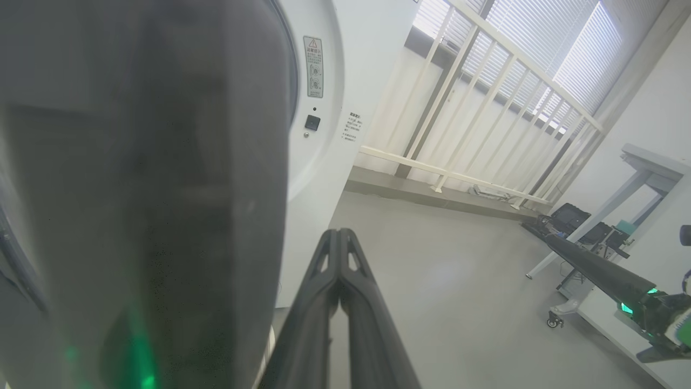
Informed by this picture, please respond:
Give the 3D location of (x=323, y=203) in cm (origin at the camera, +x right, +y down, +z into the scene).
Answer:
(-4.7, -1.0, 51.6)

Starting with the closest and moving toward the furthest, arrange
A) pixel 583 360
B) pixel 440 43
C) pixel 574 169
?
pixel 583 360
pixel 440 43
pixel 574 169

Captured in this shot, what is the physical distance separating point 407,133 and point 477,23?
668 millimetres

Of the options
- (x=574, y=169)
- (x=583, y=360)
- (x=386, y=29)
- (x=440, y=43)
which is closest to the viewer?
(x=386, y=29)

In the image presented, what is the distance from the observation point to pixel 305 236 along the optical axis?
0.547 m

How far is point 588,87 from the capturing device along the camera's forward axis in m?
2.034

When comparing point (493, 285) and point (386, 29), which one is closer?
point (386, 29)

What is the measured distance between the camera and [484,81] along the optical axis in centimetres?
159.3

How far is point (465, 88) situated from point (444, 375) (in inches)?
60.47

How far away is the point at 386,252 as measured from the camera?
1.116 m

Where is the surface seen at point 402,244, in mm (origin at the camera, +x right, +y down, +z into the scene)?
(255, 166, 1225)

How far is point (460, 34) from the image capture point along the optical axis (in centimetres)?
141.1

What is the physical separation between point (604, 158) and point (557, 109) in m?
0.934

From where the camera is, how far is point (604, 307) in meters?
1.113

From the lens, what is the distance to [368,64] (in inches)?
16.17

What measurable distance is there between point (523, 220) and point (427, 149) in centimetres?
124.1

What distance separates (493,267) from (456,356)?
758 mm

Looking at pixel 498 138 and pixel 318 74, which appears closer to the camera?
pixel 318 74

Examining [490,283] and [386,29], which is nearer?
[386,29]

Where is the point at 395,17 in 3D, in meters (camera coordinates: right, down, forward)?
(0.072, -0.282, 0.383)

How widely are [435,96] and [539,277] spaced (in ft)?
3.947

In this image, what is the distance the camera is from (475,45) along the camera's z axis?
1.454 m

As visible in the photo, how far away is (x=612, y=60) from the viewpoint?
6.467 ft
